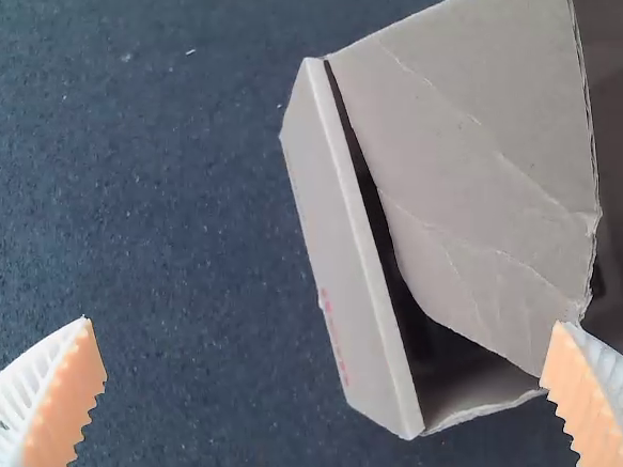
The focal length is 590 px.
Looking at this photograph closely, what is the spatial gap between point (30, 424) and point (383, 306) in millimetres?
104

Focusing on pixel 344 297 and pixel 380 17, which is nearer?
pixel 344 297

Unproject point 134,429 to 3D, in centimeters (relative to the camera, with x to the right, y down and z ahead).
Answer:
(-7.8, 8.5, 23.3)

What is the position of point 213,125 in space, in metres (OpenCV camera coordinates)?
(-0.045, -0.049, 0.261)

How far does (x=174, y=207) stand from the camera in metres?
0.252

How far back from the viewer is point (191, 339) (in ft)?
0.802

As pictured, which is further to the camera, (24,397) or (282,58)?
(282,58)

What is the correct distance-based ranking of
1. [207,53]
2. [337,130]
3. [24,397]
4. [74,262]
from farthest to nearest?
[207,53]
[74,262]
[337,130]
[24,397]

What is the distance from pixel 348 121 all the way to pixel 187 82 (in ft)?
0.355

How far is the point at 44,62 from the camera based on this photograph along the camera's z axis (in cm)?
25.3

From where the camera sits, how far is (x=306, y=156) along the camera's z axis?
0.215m

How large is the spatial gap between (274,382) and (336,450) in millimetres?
42

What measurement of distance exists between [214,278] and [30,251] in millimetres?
87

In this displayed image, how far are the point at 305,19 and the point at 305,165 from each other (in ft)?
0.324

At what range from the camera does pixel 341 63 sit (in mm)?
177

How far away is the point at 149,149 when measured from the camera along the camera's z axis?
0.255 m

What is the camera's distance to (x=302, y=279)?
25.7 centimetres

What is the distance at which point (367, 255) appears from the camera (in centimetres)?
16.7

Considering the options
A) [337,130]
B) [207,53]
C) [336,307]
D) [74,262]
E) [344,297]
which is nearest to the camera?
[337,130]

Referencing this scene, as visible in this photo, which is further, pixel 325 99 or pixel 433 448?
pixel 433 448

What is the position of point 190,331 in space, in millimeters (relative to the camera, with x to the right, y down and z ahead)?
(-52, 42, 245)

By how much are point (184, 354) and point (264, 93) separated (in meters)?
0.123

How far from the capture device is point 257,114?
26.6cm
